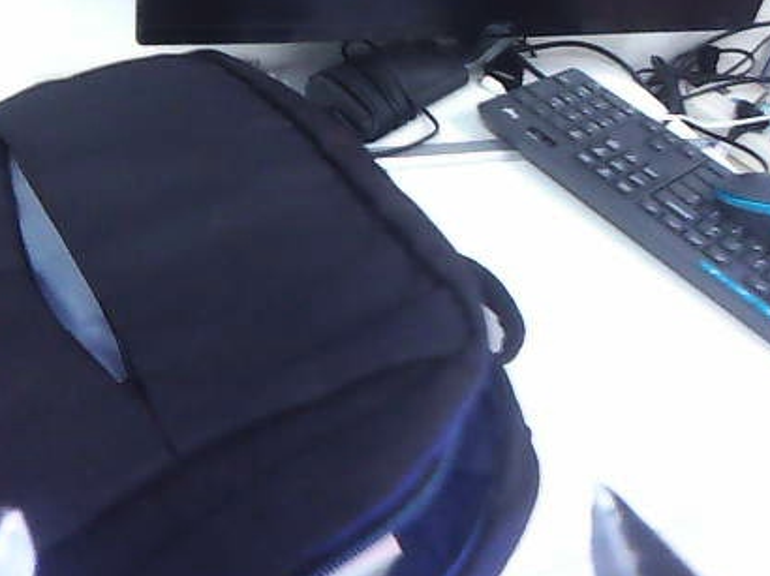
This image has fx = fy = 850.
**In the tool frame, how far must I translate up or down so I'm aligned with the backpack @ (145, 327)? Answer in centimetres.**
You'd move 12.7 cm down.

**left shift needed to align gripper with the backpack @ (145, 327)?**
Yes

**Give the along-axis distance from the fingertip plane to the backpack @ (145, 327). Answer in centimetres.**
Something like 19.0 cm.

